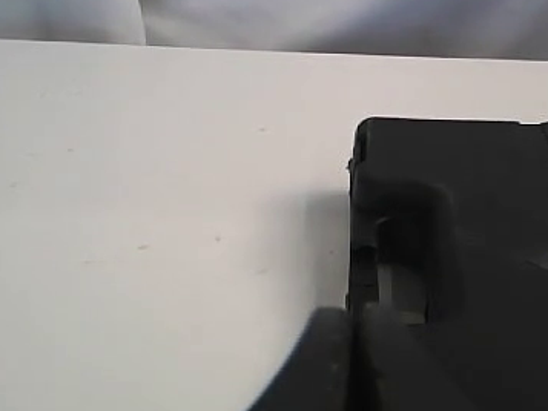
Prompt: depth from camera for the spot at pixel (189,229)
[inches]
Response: 18.2 inches

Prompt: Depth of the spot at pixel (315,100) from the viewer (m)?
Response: 0.603 meters

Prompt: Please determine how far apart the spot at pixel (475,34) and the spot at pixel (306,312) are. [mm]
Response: 571 millimeters

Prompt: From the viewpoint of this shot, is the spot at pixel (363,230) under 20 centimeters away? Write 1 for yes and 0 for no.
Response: 0

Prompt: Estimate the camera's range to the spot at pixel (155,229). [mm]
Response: 463 millimeters

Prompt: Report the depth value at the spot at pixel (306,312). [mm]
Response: 395 millimeters

